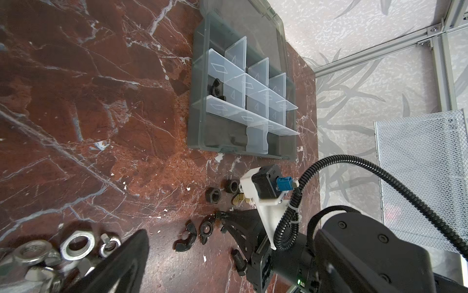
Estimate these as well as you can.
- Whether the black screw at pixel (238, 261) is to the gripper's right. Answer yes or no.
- yes
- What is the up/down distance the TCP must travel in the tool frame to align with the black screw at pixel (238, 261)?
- Should be 0.230 meters down.
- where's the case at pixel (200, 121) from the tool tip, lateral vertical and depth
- Estimate: 0.042 meters left, 0.014 meters up and 0.154 meters forward.
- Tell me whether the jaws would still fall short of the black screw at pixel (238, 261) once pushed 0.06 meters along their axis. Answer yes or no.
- yes
